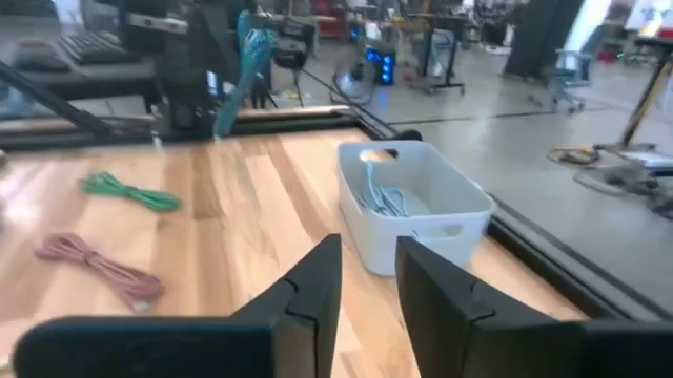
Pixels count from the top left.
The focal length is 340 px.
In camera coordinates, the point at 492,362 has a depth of 52mm.
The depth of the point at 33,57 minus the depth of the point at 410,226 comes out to 506mm.
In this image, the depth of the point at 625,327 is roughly 36mm.
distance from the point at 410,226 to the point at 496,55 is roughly 6474mm
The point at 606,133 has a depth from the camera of 3855mm.
